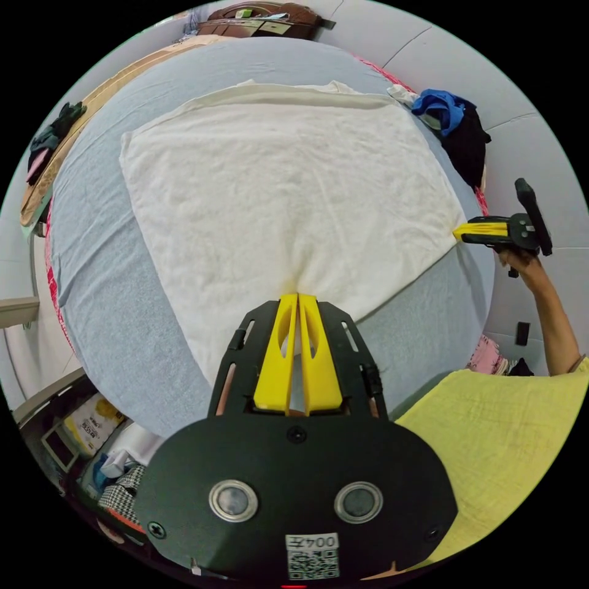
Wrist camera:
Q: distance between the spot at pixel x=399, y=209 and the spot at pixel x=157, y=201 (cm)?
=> Just about 35.7 cm.
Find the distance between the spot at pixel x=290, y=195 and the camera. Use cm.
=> Roughly 18.9 cm.
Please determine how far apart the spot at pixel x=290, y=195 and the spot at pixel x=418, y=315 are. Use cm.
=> Estimated: 28.8 cm.
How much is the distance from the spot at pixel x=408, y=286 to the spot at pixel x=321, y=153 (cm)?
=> Roughly 25.4 cm.
